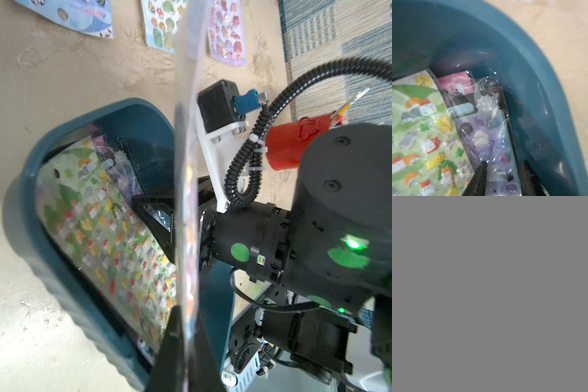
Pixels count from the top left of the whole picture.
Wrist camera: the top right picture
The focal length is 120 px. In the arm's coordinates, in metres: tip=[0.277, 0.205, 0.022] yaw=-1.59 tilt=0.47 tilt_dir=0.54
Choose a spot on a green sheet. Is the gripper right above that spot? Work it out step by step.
Green sheet: pixel (393, 144)
Where the gripper would land: (504, 170)
Gap right in the image ~ -0.079 m
Gap up in the image ~ 0.021 m
Image right, in the arm's axes = (cos(yaw), sin(yaw)) = (cos(-1.59), sin(-1.59)) = (-0.019, -1.000)
Image up, in the arm's axes = (-sin(yaw), cos(yaw)) = (1.000, -0.019)
Move = gap right * image right + gap up * image up = -0.079 * (-0.019, -1.000) + 0.021 * (1.000, -0.019) = (0.023, 0.079) m
New position = tip + move = (0.277, 0.205) + (0.023, 0.079) = (0.300, 0.284) m
Distance to move = sqrt(0.023**2 + 0.079**2) = 0.082 m
Lined up (within 0.02 m)? 0.082 >= 0.02, so no
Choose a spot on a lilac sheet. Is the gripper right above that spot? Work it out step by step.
Lilac sheet: pixel (489, 141)
Where the gripper would land: (504, 170)
Gap right in the image ~ -0.012 m
Gap up in the image ~ 0.022 m
Image right, in the arm's axes = (cos(yaw), sin(yaw)) = (cos(-1.59), sin(-1.59)) = (-0.019, -1.000)
Image up, in the arm's axes = (-sin(yaw), cos(yaw)) = (1.000, -0.019)
Move = gap right * image right + gap up * image up = -0.012 * (-0.019, -1.000) + 0.022 * (1.000, -0.019) = (0.022, 0.012) m
New position = tip + move = (0.277, 0.205) + (0.022, 0.012) = (0.299, 0.217) m
Distance to move = sqrt(0.022**2 + 0.012**2) = 0.025 m
Lined up (within 0.02 m)? 0.025 >= 0.02, so no
